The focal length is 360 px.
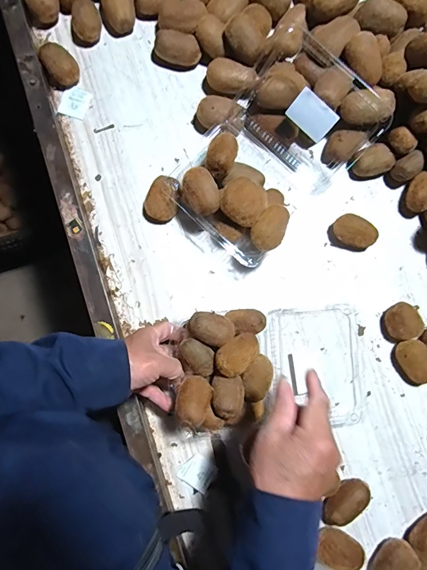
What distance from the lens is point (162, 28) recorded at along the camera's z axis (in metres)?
0.537

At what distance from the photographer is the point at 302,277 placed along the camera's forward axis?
53.1 cm

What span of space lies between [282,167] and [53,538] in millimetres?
510

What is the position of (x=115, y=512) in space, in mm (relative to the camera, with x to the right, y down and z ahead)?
(-73, 171, 270)

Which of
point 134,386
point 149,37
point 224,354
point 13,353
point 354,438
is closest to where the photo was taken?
point 13,353

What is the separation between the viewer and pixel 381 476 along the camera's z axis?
51.0 cm

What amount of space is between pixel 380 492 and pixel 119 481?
1.278ft

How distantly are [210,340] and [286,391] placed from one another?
110mm

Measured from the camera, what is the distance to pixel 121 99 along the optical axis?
547 mm

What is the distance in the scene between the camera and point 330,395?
51.8cm

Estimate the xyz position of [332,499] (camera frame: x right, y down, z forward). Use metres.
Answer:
(0.159, 0.287, 0.481)

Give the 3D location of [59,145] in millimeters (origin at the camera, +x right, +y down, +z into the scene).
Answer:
(-213, -193, 498)

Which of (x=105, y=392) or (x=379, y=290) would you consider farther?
(x=379, y=290)

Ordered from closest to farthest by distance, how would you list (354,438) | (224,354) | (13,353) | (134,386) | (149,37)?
(13,353) < (134,386) < (224,354) < (354,438) < (149,37)

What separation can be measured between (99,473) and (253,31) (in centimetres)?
57.3

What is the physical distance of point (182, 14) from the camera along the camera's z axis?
0.533 m

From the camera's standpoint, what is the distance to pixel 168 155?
53.9 centimetres

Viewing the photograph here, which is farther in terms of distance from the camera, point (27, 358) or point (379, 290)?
point (379, 290)

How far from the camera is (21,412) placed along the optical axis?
0.331 meters

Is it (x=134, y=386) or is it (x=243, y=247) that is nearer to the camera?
(x=134, y=386)

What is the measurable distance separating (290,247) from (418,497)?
39.8 cm

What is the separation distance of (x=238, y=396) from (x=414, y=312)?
278 mm

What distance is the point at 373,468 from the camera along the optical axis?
511 millimetres
